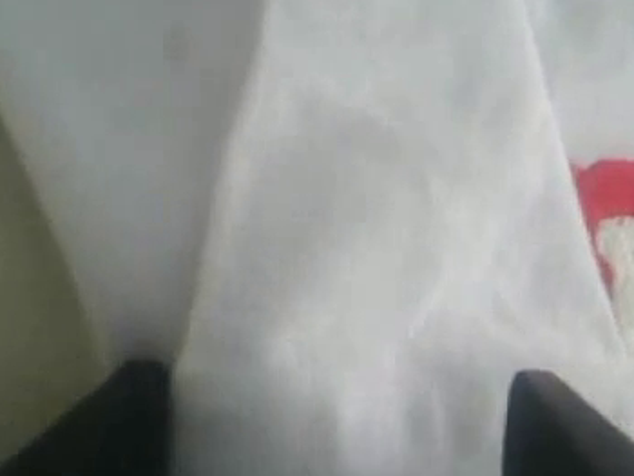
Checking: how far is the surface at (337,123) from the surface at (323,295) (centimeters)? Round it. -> 3 cm
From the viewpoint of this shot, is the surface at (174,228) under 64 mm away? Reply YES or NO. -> NO
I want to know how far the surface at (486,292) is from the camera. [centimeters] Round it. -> 15 cm
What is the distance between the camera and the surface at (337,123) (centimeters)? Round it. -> 14 cm
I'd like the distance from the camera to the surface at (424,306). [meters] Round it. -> 0.14 m
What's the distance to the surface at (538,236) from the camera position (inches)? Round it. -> 6 in
